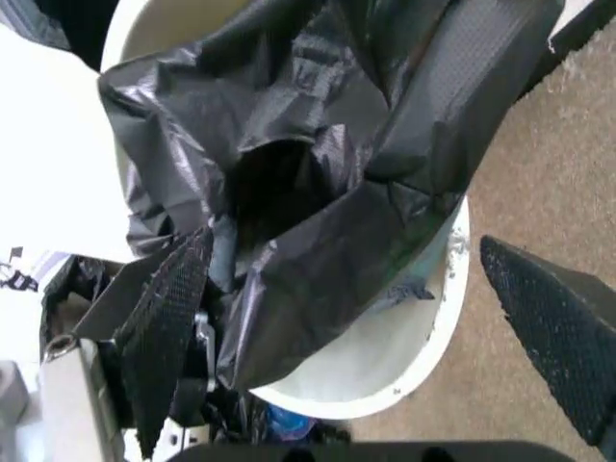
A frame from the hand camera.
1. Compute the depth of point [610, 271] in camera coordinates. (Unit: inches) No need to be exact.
around 17 in
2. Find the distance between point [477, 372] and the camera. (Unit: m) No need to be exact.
around 0.50 m
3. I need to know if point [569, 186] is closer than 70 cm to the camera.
yes
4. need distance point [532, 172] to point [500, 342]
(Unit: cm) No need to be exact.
around 22 cm
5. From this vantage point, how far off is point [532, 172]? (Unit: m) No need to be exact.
around 0.52 m
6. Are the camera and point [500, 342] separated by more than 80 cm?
no
